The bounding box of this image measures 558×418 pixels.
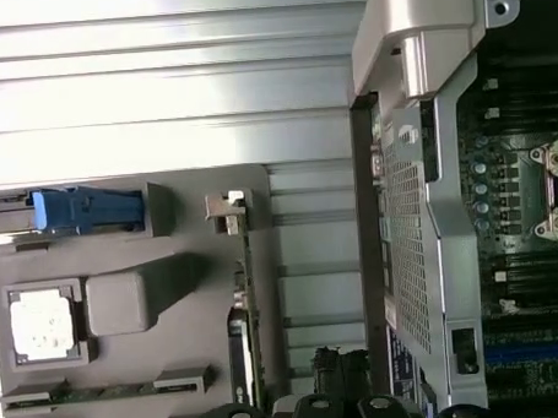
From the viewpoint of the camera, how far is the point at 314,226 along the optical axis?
14.57 inches

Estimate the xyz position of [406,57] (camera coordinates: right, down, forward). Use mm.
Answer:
(56, -67, 211)

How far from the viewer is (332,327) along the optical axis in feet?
1.209

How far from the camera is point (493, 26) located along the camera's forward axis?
0.202 m

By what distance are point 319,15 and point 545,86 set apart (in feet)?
0.576

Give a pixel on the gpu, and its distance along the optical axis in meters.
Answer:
[248,327], 0.296 meters

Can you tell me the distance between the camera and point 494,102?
1.096 ft

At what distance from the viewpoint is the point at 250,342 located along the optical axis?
29.4 cm

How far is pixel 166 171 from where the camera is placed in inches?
14.73

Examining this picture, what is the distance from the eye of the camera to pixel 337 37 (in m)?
0.368

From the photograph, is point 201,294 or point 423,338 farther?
point 201,294

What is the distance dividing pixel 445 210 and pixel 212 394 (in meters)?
0.246

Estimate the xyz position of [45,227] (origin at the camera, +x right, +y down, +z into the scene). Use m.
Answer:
(-0.099, 0.008, 0.213)

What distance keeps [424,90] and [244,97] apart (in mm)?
193

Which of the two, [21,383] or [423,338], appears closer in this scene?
[423,338]

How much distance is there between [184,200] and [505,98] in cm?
24.9

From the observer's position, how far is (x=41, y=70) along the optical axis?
1.259 feet
